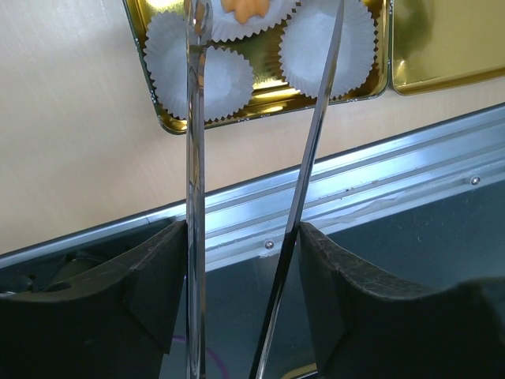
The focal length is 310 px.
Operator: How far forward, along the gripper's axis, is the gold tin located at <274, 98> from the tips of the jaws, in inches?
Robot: Measured along the approach axis, the fingertips are short of the gold tin located at <274, 98> by 5 inches.
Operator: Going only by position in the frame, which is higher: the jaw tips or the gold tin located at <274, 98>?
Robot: The gold tin located at <274, 98> is higher in the frame.
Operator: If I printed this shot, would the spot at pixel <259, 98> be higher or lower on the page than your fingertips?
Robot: In the shot, the spot at pixel <259, 98> appears higher than the fingertips.
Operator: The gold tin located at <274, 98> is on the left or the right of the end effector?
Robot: In this image, the gold tin located at <274, 98> sits on the gripper's right.
